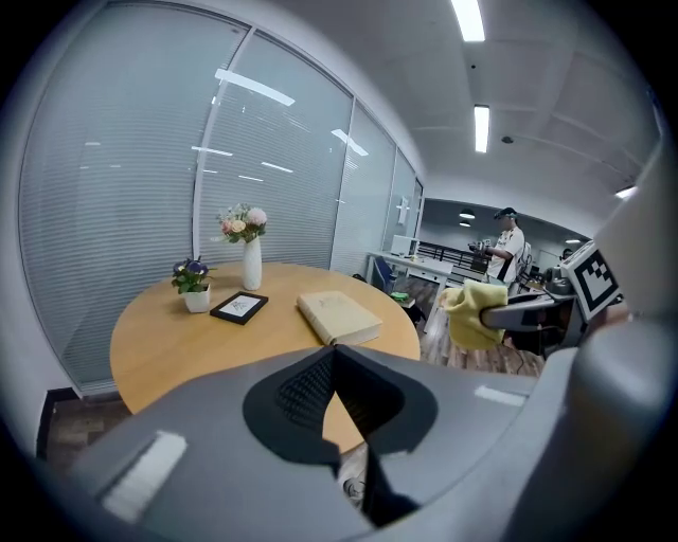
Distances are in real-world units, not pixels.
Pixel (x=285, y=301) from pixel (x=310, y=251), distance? approximately 0.844 meters
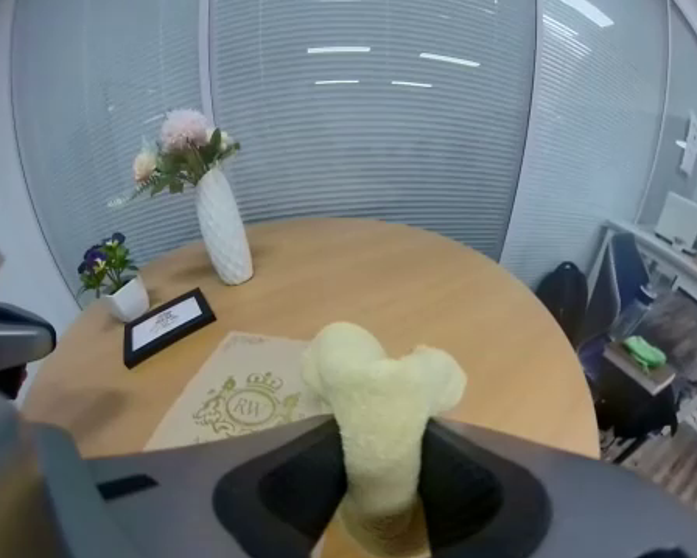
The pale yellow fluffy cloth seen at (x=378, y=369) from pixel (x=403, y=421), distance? approximately 0.023 meters
